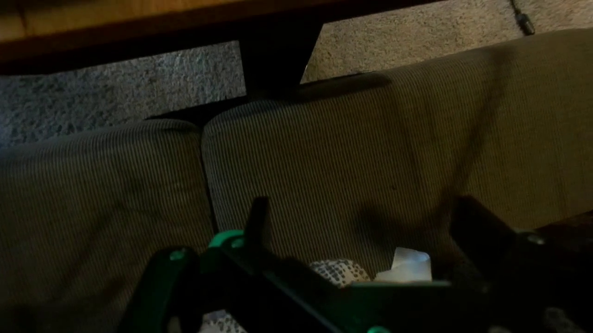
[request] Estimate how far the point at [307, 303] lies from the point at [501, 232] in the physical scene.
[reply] Around 86 millimetres.
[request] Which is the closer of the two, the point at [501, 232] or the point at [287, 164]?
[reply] The point at [501, 232].
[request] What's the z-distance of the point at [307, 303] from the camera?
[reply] Around 81 millimetres.
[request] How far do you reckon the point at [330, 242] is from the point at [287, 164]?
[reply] Around 147 millimetres.
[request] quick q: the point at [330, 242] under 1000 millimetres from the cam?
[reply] Yes.
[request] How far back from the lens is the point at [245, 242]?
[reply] Around 117 millimetres.
